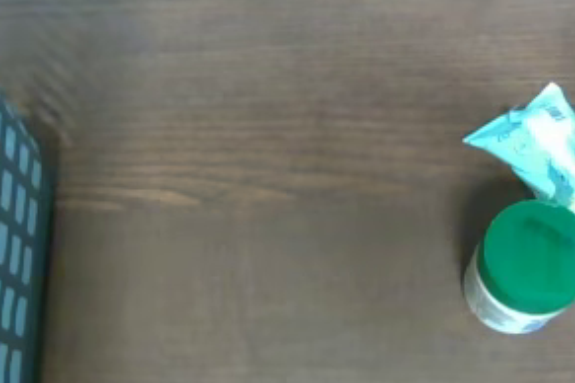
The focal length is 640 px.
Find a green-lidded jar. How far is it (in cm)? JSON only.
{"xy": [534, 261], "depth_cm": 36.8}
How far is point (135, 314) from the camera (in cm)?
47.4
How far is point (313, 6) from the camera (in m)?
0.542
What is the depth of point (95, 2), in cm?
56.5
